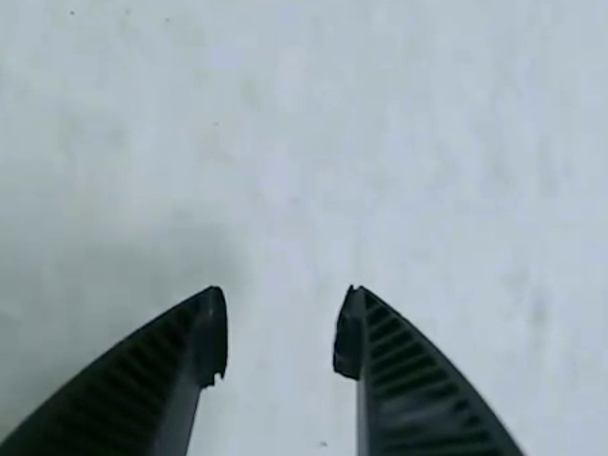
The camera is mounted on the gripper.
Any idea how far the spot at pixel (x=398, y=112) is from the spot at pixel (x=136, y=216), in cm? Number only. 10.3
The spot at pixel (x=407, y=72) or the spot at pixel (x=61, y=306): which one is nearer the camera? spot at pixel (x=61, y=306)
distance camera the spot at pixel (x=136, y=216)
(Unit: cm) Number only. 18.2
Tell which is farther away: the spot at pixel (x=368, y=255) or the spot at pixel (x=20, y=203). spot at pixel (x=368, y=255)
Is the spot at pixel (x=398, y=112) in excess of 10 centimeters from the lens? yep
Please give distance of the spot at pixel (x=20, y=203) from the spot at pixel (x=479, y=115). (Unit: cm) Number only. 16.6
Work out how far the spot at pixel (x=479, y=115) is from the camera's viewpoint. (Unit: cm) Number only. 23.8
Distance between the spot at pixel (x=368, y=255) and the spot at pixel (x=407, y=72) please
(Unit: cm) Number only. 7.4
